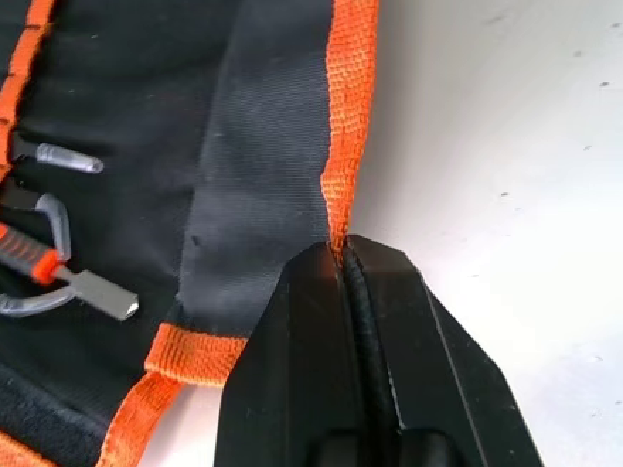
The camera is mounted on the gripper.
What's the distance to pixel (187, 119) from the camera position? Measure in cm. Reply in plain English.
From the viewpoint of this photo, pixel (187, 119) is 13.7 centimetres away.
farther from camera: pixel (105, 54) than pixel (467, 220)? Yes or no?
Yes.
What depth does the camera see pixel (346, 210) at? Measure in cm. Reply in plain English.
The depth of pixel (346, 210) is 10.6 centimetres.
